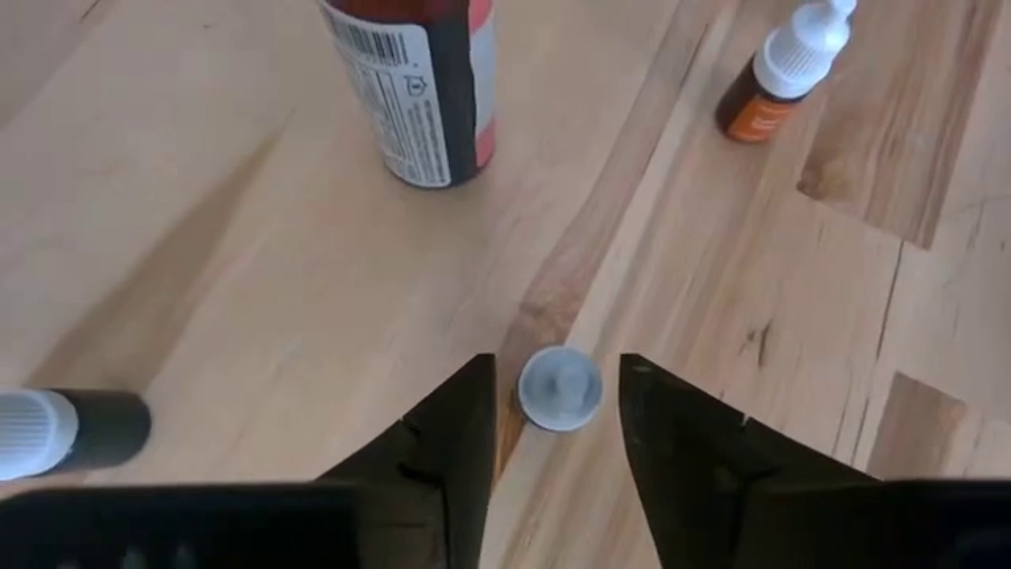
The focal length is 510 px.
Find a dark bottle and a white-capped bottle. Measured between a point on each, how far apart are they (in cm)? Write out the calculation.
Dark bottle: pixel (63, 430), depth ≈ 10.6 cm
White-capped bottle: pixel (563, 388), depth ≈ 13.3 cm
Gap in the image plane ≈ 10.7 cm
Depth gap = 13.3 - 10.6 = 2.7 cm
Distance = sqrt(gap in the image plane^2 + depth gap^2) = sqrt(10.7^2 + 2.7^2) = 11.0 cm
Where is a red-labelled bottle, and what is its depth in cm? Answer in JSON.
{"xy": [416, 82], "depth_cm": 10.4}
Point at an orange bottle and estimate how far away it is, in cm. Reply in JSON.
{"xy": [779, 76], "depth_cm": 13.3}
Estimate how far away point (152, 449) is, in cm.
13.2
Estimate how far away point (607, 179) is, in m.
0.159
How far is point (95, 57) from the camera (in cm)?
16.5
